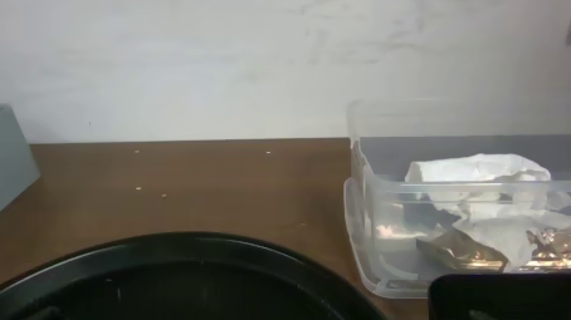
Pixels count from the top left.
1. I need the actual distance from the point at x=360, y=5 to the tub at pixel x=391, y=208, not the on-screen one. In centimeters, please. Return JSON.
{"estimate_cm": 34}
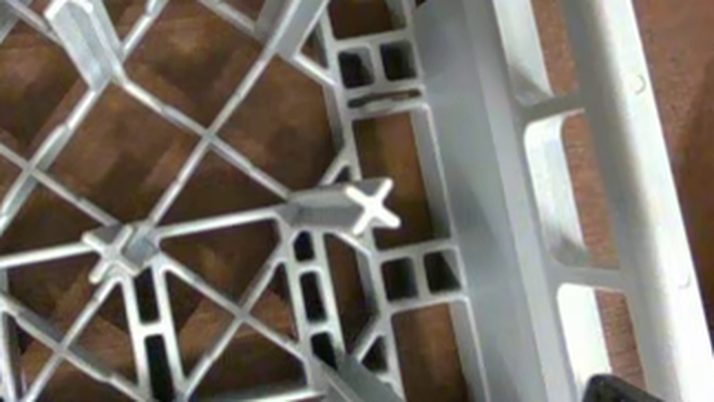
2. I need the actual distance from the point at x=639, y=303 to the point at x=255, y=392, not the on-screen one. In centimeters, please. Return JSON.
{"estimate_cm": 11}
